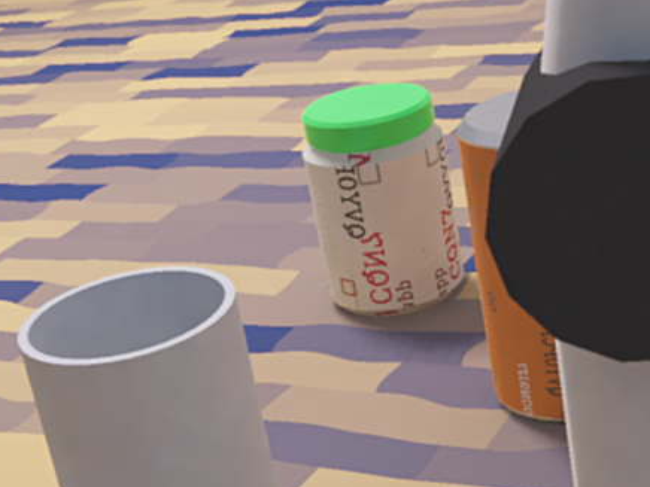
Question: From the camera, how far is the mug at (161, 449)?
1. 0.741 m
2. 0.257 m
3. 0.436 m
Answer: 3.

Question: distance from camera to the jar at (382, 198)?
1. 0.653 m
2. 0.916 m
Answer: 1.

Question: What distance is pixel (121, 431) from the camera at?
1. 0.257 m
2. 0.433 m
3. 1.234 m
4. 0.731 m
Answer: 2.

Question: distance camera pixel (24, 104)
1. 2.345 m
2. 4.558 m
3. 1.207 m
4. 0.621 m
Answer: 3.

